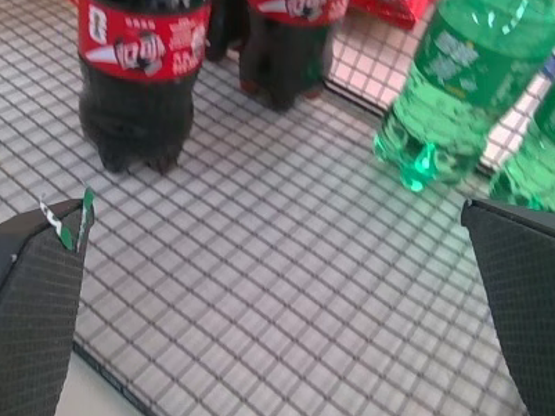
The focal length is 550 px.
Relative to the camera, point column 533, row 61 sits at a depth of 28.3 cm.
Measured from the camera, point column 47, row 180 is 28.3 cm away.
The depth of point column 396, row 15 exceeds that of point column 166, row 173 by 21.5 cm.
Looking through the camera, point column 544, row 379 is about 8.1 cm away.
